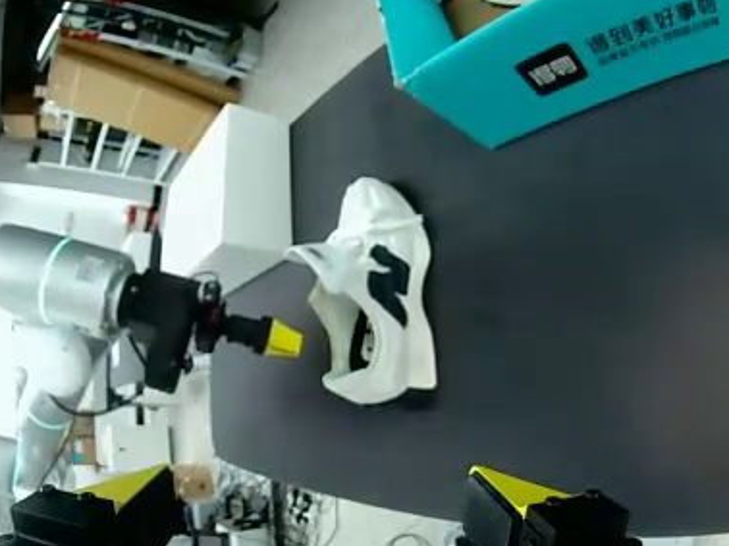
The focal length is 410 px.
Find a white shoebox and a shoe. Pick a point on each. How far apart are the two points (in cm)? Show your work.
White shoebox: pixel (228, 201), depth ≈ 65.3 cm
Shoe: pixel (369, 265), depth ≈ 45.2 cm
Offset in the image plane ≈ 25.5 cm
Depth offset = 65.3 − 45.2 = 20.1 cm
Distance = √(offset in the image plane² + depth offset²) = √(25.5² + 20.1²) = 32.5 cm
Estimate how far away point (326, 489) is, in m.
0.602
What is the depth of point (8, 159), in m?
3.689
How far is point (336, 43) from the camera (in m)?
2.024
